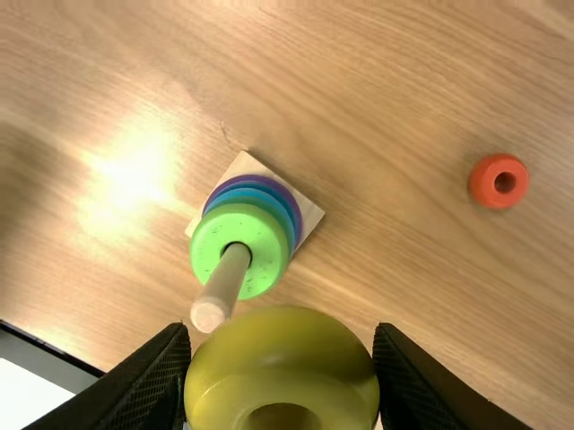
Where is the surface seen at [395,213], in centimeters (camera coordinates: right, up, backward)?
(9.9, 0.2, -29.9)

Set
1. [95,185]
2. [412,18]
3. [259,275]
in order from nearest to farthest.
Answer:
1. [259,275]
2. [412,18]
3. [95,185]

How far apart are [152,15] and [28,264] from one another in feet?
0.800

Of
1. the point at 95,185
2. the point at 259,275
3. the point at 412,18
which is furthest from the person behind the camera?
the point at 95,185

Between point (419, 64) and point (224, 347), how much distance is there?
27.7cm

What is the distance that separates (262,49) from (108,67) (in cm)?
12.6

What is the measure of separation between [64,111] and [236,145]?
0.146 metres

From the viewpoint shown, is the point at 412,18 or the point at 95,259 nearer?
the point at 412,18

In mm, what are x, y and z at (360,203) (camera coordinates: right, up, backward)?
(67, 11, -298)

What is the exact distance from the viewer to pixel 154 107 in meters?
0.286

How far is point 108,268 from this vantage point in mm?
313

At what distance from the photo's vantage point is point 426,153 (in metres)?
0.289

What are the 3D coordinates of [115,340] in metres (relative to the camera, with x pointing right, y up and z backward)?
(-0.157, -0.118, -0.326)

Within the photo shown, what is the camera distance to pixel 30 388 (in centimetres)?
34.1

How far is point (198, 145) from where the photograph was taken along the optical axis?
291 millimetres

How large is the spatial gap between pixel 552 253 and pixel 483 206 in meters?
0.078

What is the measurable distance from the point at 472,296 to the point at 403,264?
2.81 inches

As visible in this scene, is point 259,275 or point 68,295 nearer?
point 259,275

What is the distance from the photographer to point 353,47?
0.274 m

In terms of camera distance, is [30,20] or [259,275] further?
[30,20]

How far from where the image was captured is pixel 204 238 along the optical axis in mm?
182

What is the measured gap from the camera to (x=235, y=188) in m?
0.237

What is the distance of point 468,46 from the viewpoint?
27.2cm
